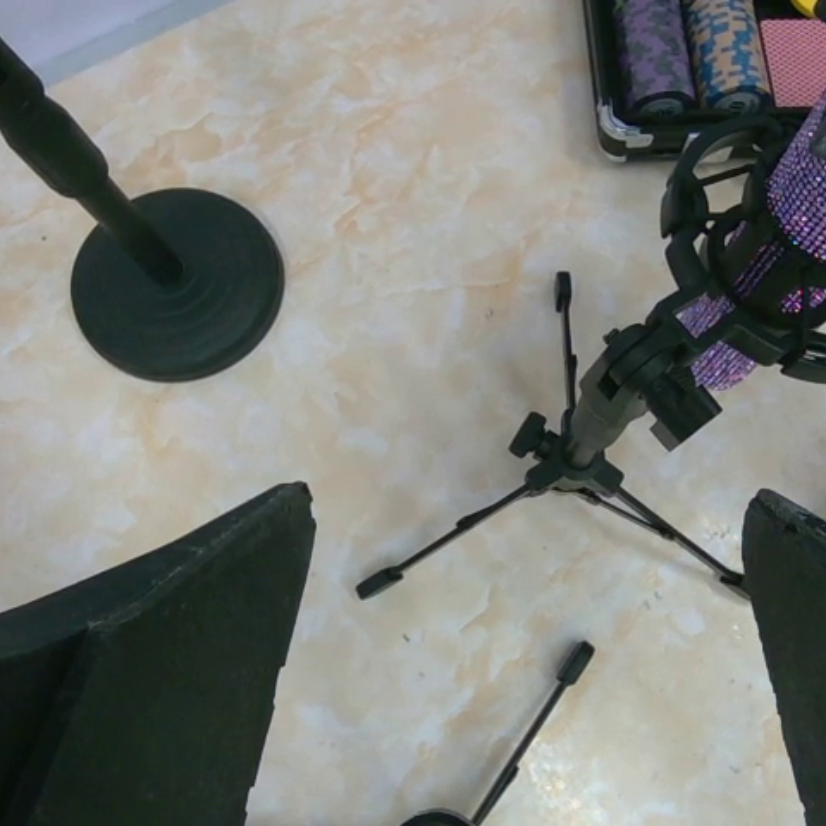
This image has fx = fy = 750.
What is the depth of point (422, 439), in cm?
39.1
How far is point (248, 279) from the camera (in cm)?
39.5
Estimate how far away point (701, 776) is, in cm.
35.3
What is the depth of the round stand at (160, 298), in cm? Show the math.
Physical size: about 10.8 cm
Endpoints: (95, 347), (262, 224)
Size in pixels = sqrt((262 - 95)^2 + (347 - 224)^2) = 207 px
Depth = focal length * physical size / size in pixels = 750 * 10.8 / 207 = 39.1 cm
